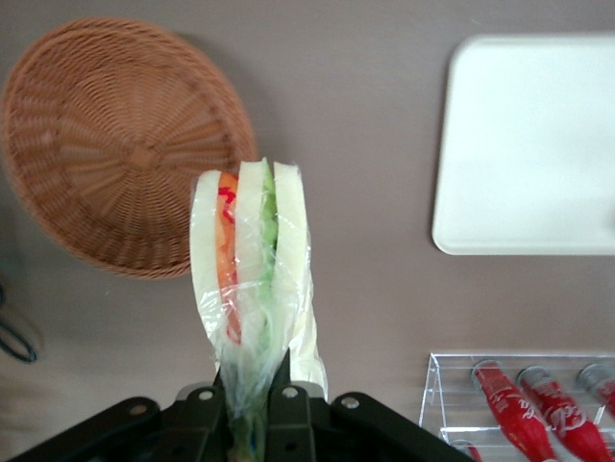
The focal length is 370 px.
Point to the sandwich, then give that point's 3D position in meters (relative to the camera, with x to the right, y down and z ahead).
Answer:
(253, 280), at (-0.021, 0.016, 0.136)

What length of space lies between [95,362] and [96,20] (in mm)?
494

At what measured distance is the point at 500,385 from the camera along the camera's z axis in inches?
20.97

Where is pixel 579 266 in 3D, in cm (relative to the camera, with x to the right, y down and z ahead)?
(38.4, 4.3, 52.7)

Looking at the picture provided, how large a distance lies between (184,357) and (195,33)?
0.462 m

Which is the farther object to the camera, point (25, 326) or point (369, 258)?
point (25, 326)

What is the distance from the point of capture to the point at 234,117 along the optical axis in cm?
40.0

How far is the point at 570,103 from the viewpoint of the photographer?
17.61 inches

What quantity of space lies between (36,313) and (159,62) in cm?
42.5

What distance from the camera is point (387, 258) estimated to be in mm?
525

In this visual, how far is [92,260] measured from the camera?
470mm

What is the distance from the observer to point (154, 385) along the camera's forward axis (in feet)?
2.010

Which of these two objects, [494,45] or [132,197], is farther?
[132,197]

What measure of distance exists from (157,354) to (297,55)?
48.6 centimetres

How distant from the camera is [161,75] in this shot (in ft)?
1.404

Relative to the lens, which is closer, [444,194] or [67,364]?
[444,194]

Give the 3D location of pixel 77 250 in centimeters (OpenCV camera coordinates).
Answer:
(-29.3, 1.9, 46.6)

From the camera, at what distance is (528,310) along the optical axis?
553mm
